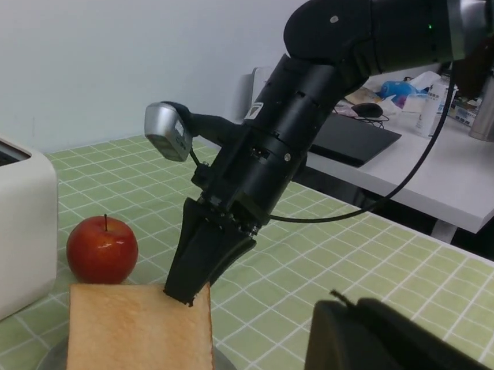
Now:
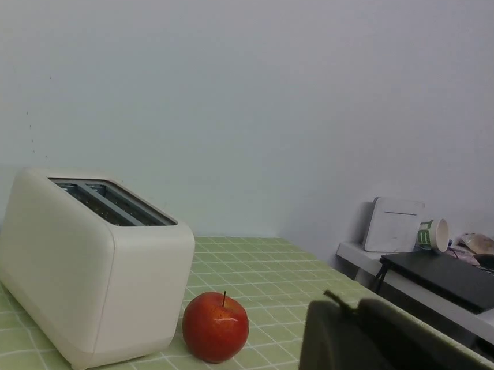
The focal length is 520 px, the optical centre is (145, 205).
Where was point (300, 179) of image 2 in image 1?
[176, 64]
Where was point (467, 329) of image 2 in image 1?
[349, 182]
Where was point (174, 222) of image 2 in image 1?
[28, 154]
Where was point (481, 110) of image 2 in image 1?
out of view
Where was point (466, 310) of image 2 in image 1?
[349, 166]
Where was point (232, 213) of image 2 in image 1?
[111, 114]
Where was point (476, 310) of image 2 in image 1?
[358, 164]
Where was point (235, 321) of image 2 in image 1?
[121, 243]
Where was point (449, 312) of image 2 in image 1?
[333, 170]
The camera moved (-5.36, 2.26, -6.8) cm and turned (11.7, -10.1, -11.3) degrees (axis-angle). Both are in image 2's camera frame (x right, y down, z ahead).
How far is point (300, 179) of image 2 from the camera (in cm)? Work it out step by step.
Match in image 1: (176, 64)
Lens distortion: small
With the camera's turn undone = (176, 64) rotated by (-11.7, 10.1, 11.3) degrees = (284, 188)
Shift in x = 284 - 300 = -16 px
Pixels from centre = 284 - 145 = 139 px
Depth = (focal length * move right - pixels from centre * move ahead) / shift = (520 * (-5.36) - 139 * (-6.8)) / (-16) = (-2787.2 - (-945.2)) / (-16) = -1842 / (-16) = 115.1 cm
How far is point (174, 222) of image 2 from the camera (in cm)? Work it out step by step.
Match in image 1: (28, 154)
Lens distortion: small
With the camera's turn undone = (28, 154) rotated by (-11.7, 10.1, 11.3) degrees = (123, 248)
Shift in x = 123 - 174 = -51 px
Pixels from centre = 123 - 145 = -22 px
Depth = (focal length * move right - pixels from centre * move ahead) / shift = (520 * (-5.36) - (-22) * (-6.8)) / (-51) = (-2787.2 - 149.6) / (-51) = -2936.8 / (-51) = 57.6 cm
